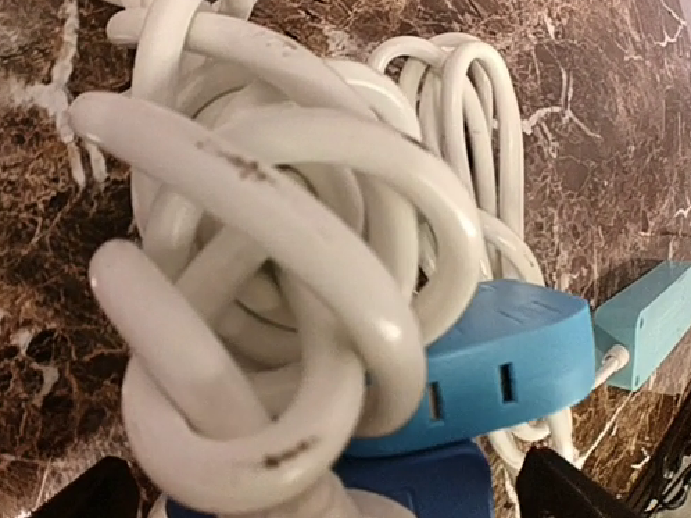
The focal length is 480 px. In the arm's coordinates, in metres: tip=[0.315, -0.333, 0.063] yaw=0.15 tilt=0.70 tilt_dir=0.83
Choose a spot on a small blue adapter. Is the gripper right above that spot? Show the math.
Small blue adapter: at (512, 364)
Going straight down, the gripper lands at: (328, 486)
Offset right in the picture ≈ 0.015 m
Offset up in the picture ≈ 0.032 m
Picture right, in the arm's axes = (cos(yaw), sin(yaw)) = (cos(0.15), sin(0.15)) = (0.989, 0.149)
Picture up, in the arm's axes = (-sin(yaw), cos(yaw)) = (-0.149, 0.989)
Move = offset right × picture right + offset up × picture up = 0.015 × (0.989, 0.149) + 0.032 × (-0.149, 0.989) = (0.010, 0.034) m
New position = tip + move = (0.315, -0.333) + (0.010, 0.034) = (0.325, -0.299) m
Length of the move = √(0.010² + 0.034²) = 0.035 m
Lined up (within 0.02 m)? 0.035 ≥ 0.02, so no
